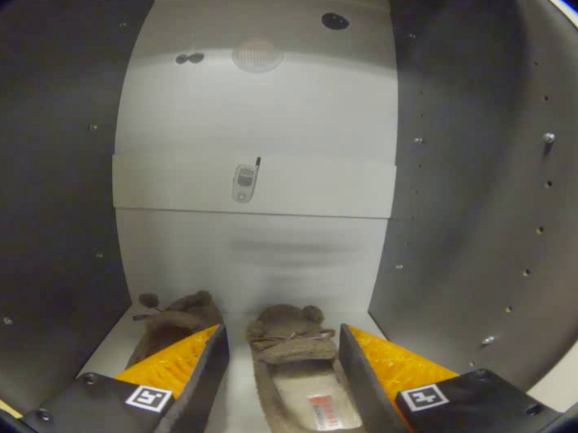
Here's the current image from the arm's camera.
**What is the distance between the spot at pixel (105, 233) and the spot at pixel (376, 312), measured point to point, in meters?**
approx. 0.359 meters

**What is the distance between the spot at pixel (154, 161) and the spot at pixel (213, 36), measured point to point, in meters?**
approx. 0.200 meters

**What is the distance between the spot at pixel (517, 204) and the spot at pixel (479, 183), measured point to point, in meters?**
approx. 0.045 meters

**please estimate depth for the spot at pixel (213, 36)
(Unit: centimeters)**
approx. 25.4 centimeters

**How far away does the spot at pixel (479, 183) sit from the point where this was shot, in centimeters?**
approx. 16.5 centimeters

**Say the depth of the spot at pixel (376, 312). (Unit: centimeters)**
approx. 31.9 centimeters

